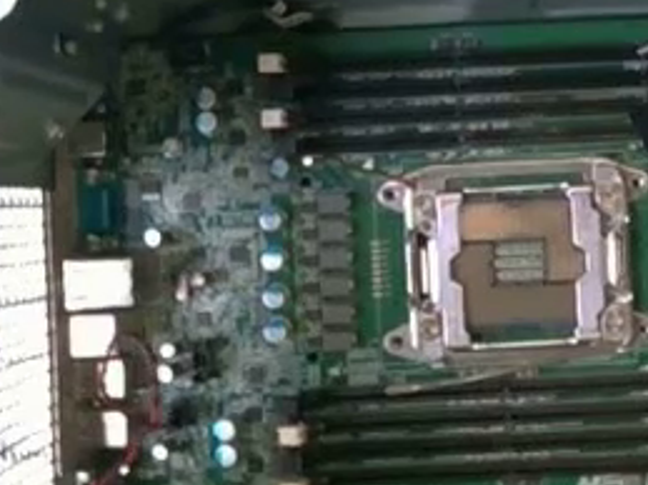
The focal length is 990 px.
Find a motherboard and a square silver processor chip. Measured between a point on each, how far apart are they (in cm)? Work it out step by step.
Motherboard: at (526, 391), depth: about 37.1 cm
Square silver processor chip: at (516, 241), depth: about 37.3 cm
Offset across the image: about 5.7 cm
Depth offset = 37.3 - 37.1 = 0.2 cm
Total distance = sqrt(offset across the image^2 + depth offset^2) = sqrt(5.7^2 + 0.2^2) = 5.7 cm
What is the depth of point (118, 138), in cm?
37.4
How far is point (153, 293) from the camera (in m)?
0.37
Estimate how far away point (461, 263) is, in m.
0.37
